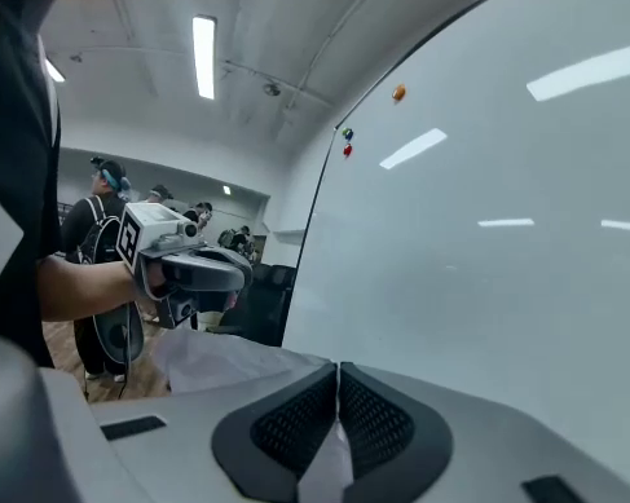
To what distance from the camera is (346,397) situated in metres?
0.09

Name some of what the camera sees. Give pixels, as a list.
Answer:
- paper (321, 486)

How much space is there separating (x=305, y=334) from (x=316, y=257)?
182 millimetres

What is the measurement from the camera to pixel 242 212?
4.32 metres

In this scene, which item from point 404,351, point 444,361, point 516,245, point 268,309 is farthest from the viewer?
point 268,309

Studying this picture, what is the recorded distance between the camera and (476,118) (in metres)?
0.13

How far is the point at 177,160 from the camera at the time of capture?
3177mm

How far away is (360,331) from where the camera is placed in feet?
0.77

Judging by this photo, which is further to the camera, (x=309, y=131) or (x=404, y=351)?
(x=309, y=131)

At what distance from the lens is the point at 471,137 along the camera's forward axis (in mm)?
137

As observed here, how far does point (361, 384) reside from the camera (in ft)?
0.25

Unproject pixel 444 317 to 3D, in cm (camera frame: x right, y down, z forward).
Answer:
(10.3, 5.2, 13.0)

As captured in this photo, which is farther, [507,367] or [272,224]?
[272,224]

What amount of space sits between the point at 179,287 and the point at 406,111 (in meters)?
0.40

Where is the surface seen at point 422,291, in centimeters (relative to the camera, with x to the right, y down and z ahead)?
(9.8, 3.6, 15.9)

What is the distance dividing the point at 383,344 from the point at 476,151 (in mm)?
213

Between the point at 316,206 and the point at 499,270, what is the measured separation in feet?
1.76

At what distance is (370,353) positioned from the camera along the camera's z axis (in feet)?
0.67
